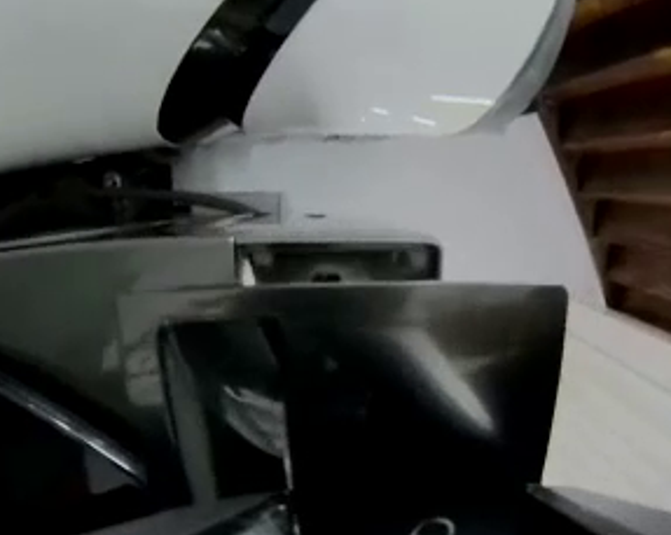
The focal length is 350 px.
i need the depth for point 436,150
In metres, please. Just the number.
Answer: 1.53
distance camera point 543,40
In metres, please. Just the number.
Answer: 0.33
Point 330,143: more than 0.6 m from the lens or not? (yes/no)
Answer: yes
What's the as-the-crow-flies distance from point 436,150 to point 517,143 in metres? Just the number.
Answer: 0.42
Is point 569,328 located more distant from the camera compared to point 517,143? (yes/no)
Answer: yes
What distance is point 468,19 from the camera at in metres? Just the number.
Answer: 0.32
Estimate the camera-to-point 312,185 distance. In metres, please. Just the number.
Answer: 1.54
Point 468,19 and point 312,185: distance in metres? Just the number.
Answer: 1.24
